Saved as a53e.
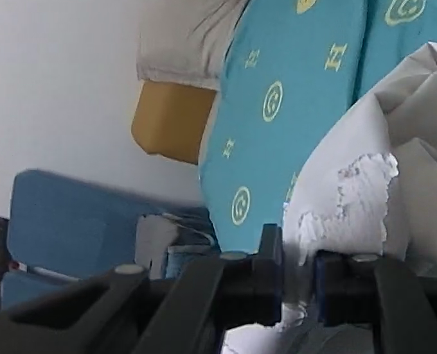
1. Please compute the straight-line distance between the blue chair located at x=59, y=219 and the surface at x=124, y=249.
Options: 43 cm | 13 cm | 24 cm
24 cm
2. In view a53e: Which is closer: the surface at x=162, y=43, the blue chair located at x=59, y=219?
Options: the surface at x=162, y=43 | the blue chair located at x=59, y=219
the surface at x=162, y=43
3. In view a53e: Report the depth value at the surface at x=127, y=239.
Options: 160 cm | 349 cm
160 cm
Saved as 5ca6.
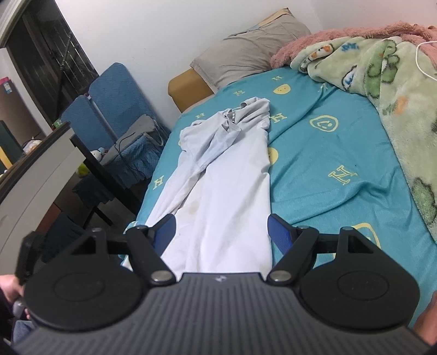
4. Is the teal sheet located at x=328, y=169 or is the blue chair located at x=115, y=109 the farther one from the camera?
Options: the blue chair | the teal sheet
the blue chair
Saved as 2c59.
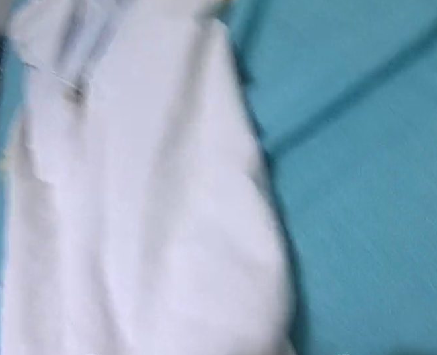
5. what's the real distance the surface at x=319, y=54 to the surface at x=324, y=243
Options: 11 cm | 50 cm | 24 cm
11 cm
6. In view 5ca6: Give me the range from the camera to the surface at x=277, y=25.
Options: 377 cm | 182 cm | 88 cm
88 cm
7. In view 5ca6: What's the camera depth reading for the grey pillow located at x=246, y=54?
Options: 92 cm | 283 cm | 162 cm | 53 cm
92 cm
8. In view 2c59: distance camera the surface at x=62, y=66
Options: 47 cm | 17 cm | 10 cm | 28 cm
47 cm
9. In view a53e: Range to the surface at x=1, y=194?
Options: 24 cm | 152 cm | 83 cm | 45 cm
152 cm
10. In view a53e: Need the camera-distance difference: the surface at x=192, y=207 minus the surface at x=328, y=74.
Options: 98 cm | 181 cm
98 cm
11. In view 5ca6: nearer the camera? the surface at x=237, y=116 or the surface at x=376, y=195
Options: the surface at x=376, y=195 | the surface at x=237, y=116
the surface at x=376, y=195
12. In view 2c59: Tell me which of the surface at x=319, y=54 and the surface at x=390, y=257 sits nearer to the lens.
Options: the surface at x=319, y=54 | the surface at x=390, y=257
the surface at x=390, y=257
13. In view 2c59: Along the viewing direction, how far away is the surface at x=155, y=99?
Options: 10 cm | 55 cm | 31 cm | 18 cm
31 cm
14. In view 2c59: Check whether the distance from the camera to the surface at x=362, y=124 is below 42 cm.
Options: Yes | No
Yes
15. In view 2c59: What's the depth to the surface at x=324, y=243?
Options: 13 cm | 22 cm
22 cm
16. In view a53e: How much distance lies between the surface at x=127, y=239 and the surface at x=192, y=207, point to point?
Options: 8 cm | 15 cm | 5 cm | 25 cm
25 cm
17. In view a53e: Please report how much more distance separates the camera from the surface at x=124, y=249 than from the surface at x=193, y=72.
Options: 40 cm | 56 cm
40 cm
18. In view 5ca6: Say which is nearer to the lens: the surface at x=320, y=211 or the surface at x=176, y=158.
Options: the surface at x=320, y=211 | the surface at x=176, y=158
the surface at x=320, y=211
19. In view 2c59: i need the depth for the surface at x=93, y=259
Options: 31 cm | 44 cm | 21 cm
31 cm
